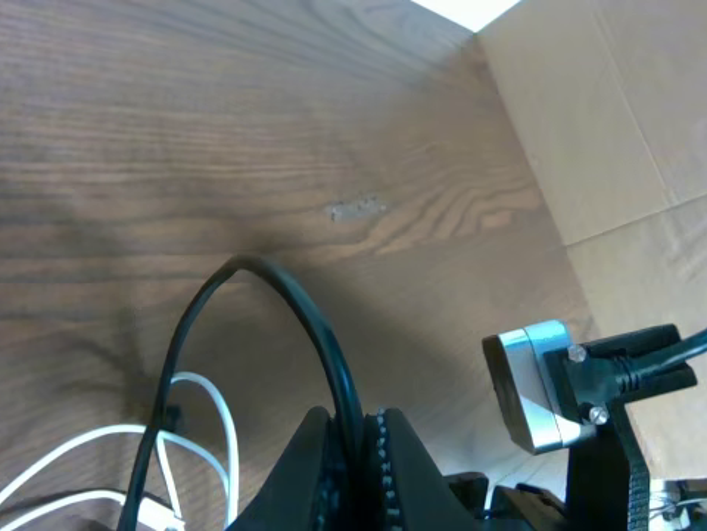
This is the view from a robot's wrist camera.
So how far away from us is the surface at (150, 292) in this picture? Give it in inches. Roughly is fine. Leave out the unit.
11
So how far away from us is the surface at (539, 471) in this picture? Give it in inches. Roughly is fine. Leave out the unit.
20
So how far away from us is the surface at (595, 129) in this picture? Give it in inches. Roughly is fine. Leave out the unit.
29
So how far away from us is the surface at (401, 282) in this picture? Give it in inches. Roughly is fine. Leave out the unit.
17
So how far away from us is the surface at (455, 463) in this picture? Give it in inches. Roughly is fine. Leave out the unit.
16
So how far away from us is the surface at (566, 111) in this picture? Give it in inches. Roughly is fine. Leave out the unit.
30
